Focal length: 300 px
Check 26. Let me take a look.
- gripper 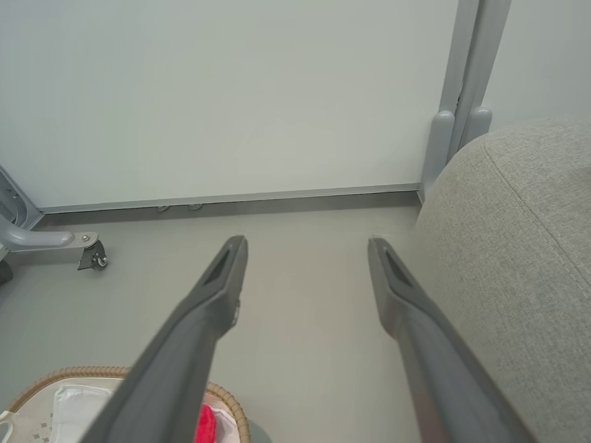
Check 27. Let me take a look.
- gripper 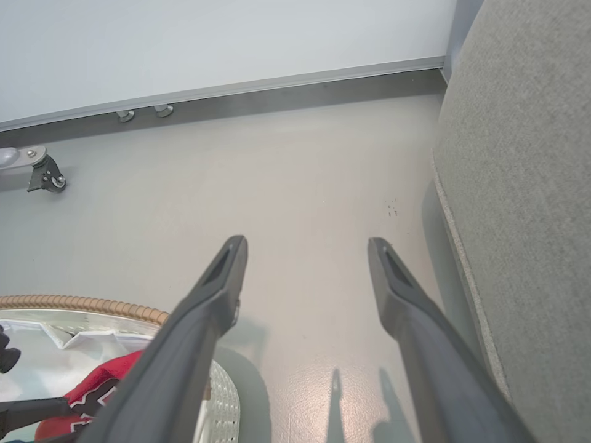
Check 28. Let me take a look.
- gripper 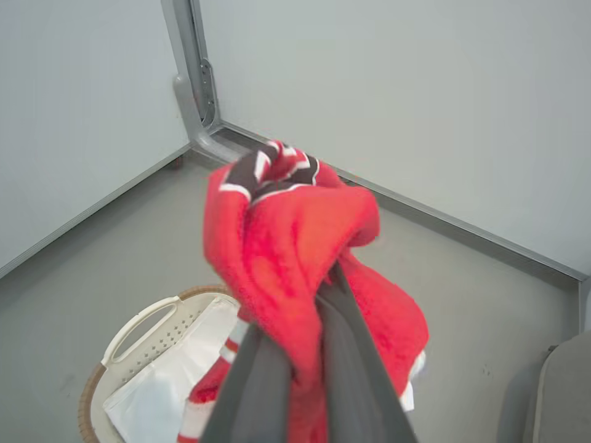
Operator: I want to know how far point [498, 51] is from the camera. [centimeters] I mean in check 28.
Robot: 42.6 centimetres
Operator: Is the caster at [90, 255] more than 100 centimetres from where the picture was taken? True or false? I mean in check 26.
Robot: false
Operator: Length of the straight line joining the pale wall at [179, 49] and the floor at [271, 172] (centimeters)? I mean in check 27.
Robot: 24.5 centimetres
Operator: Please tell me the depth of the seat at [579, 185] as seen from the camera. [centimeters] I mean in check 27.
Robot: 12.7 centimetres
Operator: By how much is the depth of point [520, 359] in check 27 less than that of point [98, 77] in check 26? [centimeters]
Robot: 34.3 centimetres
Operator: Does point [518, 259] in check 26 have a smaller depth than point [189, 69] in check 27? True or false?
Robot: true
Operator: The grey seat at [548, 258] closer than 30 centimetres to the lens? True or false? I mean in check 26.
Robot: true
